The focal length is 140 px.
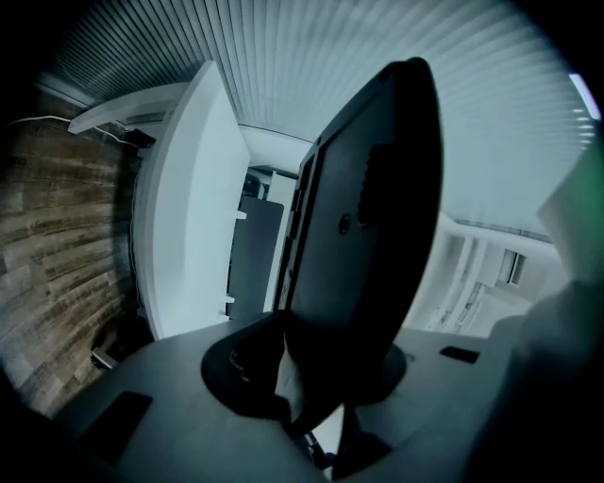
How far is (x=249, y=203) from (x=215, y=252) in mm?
313

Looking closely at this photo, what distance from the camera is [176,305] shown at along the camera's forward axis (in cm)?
22.4

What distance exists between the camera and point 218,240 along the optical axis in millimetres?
491

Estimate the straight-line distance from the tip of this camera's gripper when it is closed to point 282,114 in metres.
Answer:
0.514

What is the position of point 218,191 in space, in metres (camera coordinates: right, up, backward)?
(-0.259, 0.155, -0.391)

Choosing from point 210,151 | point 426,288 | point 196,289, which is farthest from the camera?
point 426,288

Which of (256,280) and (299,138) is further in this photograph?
(256,280)

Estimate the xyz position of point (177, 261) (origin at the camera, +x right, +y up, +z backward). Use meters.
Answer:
(-0.248, -0.041, -0.231)

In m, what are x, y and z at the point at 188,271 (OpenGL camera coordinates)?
(-0.268, -0.071, -0.281)

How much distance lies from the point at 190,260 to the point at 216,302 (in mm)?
369

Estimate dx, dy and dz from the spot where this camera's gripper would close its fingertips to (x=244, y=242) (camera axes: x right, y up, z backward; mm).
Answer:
(-307, 44, -604)

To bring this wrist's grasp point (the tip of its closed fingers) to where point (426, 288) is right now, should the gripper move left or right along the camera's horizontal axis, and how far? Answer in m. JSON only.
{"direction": "right", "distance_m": 1.241}

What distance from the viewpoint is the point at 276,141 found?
0.497 metres

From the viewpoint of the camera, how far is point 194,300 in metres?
0.325

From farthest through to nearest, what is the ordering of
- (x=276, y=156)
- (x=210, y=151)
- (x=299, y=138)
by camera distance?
(x=276, y=156)
(x=299, y=138)
(x=210, y=151)

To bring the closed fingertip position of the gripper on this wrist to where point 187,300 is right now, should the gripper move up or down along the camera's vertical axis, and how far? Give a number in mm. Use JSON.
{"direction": "down", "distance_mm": 92}

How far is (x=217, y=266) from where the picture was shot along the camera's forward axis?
528 millimetres

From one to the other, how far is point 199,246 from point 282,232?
594 mm

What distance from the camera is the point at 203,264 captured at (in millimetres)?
374

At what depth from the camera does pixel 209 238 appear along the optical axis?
15.57 inches

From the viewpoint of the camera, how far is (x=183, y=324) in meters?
0.252

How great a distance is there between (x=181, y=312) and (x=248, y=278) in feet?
1.665

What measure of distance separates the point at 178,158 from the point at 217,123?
166mm

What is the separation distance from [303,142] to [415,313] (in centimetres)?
180.9

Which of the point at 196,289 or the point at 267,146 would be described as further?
the point at 267,146

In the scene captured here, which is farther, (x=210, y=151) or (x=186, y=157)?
(x=210, y=151)

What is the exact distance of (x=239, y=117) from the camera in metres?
0.377
